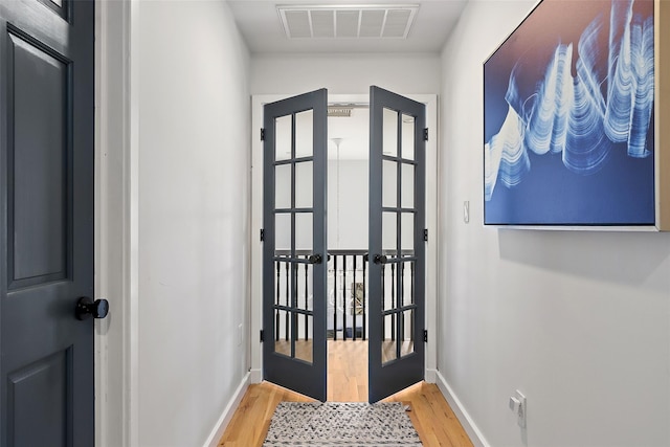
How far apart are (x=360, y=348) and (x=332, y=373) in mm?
733

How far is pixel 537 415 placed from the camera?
1435 mm

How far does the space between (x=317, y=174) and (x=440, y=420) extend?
5.69 ft

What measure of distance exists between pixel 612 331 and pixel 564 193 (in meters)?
0.40

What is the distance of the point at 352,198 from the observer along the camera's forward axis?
320 inches

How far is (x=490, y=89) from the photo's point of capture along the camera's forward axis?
1723mm

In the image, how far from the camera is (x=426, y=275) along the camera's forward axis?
9.76ft

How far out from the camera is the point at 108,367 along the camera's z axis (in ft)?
3.87

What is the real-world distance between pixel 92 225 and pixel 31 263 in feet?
0.80

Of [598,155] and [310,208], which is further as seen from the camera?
[310,208]

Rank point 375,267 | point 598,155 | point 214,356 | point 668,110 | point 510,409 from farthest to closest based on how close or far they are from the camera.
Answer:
1. point 375,267
2. point 214,356
3. point 510,409
4. point 598,155
5. point 668,110

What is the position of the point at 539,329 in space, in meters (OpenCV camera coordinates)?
(0.74, 0.38, 1.42)

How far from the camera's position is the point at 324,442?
217 centimetres

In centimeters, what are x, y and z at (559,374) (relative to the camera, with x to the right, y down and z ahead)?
(74, 50, 129)

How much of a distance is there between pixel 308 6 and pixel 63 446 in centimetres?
237

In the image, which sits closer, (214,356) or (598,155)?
(598,155)

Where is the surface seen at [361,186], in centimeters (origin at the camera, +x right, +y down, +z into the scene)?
(55, -76, 812)

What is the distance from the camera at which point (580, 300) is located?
1173mm

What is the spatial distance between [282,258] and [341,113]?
1653mm

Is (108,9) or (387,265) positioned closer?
(108,9)

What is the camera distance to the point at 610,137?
3.22 ft

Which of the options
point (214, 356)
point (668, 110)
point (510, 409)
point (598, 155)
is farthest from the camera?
point (214, 356)

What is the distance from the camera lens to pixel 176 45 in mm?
1606
